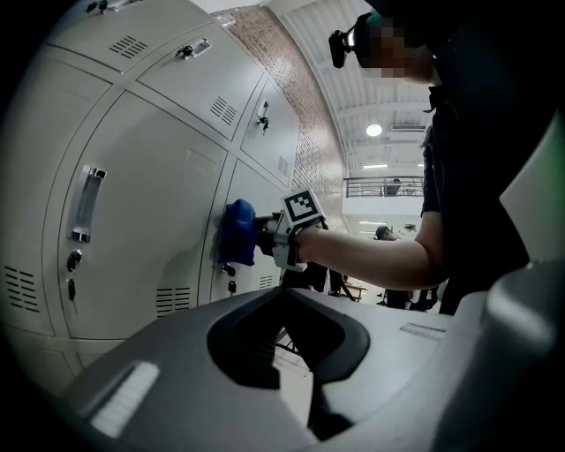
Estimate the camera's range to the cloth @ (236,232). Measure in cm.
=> 26.1 cm
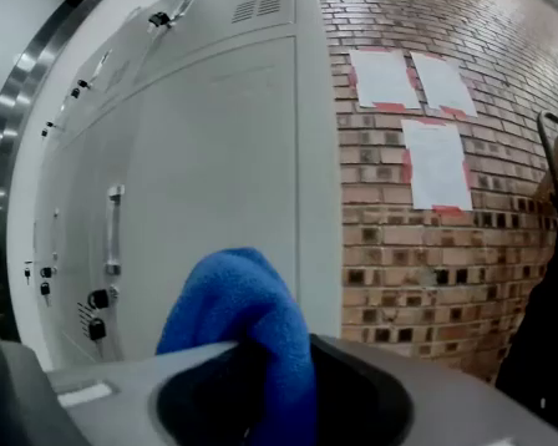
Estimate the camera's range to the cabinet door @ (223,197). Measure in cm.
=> 15.1 cm
